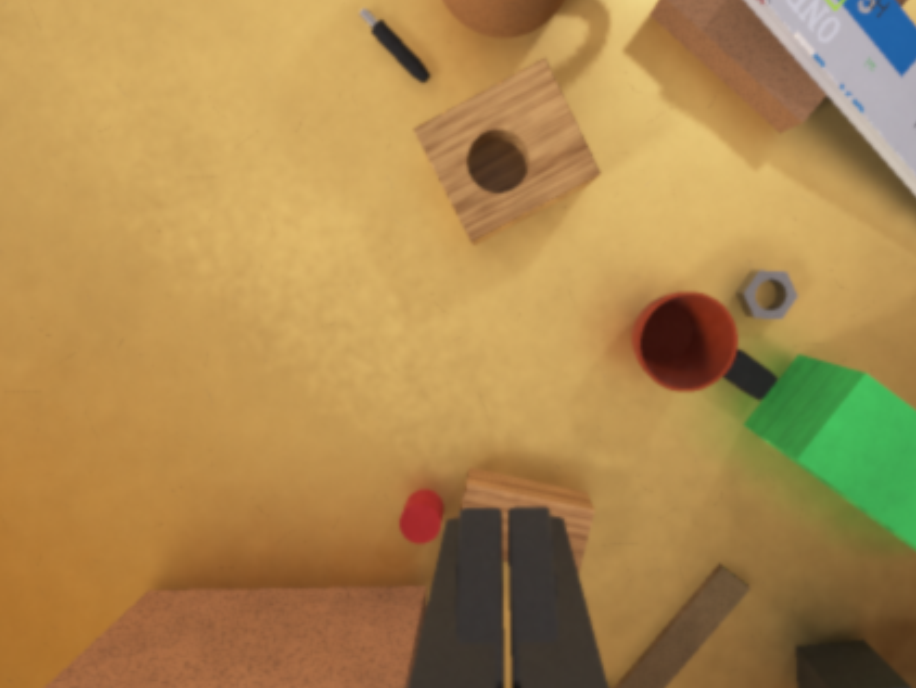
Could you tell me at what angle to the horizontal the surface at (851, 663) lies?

About 90°

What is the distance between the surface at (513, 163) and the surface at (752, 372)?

About 0.170 m

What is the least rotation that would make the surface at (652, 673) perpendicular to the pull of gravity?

About 1°

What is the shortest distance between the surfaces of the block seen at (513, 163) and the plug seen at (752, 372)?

About 0.114 m

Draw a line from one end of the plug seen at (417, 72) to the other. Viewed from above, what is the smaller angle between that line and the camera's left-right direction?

About 45°

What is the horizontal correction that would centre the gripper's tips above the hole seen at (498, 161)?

About 0.090 m

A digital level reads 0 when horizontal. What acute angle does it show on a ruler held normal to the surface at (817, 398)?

About 0°

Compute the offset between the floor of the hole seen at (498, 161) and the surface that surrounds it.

About 0.027 m

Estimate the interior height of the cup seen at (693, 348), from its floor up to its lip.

About 0.045 m

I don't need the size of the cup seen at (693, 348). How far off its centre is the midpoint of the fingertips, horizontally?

About 0.094 m

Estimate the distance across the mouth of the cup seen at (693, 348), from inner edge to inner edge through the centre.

About 0.046 m

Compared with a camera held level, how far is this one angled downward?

About 83°

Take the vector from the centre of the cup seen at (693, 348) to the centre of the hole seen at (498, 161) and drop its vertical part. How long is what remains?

About 0.127 m

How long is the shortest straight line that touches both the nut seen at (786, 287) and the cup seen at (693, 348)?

About 0.025 m

